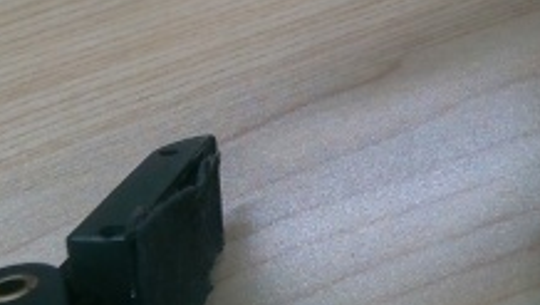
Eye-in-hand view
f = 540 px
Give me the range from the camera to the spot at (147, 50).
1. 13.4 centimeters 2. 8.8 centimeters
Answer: 1. 13.4 centimeters
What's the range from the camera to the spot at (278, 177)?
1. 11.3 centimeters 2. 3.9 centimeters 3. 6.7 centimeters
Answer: 1. 11.3 centimeters
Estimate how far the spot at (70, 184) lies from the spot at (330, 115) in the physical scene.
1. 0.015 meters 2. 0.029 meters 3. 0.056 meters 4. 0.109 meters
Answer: 3. 0.056 meters
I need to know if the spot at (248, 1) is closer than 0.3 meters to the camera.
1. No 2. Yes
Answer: 2. Yes
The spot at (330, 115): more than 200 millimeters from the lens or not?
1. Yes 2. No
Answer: 2. No
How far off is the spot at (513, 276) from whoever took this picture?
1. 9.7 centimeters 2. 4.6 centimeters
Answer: 1. 9.7 centimeters
